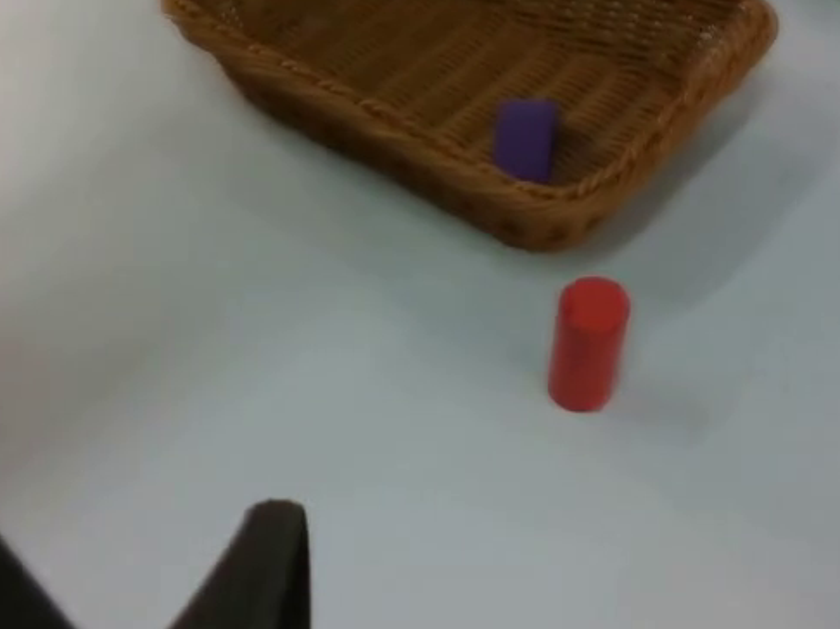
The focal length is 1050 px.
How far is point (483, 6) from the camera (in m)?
0.648
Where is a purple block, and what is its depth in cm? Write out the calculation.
Pixel: (526, 137)
Edge pixels: (495, 136), (553, 143)
Size in the image = sqrt((553 - 495)**2 + (143 - 136)**2) = 58 px
Physical size ~ 2.9 cm
Depth = focal length * physical size / size in the image = 1050 * 2.9 / 58 = 52.5 cm
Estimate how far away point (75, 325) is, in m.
0.517
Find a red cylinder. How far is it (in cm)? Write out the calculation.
Pixel: (588, 344)
Edge pixels: (553, 338), (621, 350)
Size in the image = sqrt((621 - 553)**2 + (350 - 338)**2) = 69 px
Physical size ~ 2.7 cm
Depth = focal length * physical size / size in the image = 1050 * 2.7 / 69 = 41.1 cm
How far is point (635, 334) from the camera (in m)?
0.489
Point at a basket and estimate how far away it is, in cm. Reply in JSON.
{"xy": [341, 109], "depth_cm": 51.9}
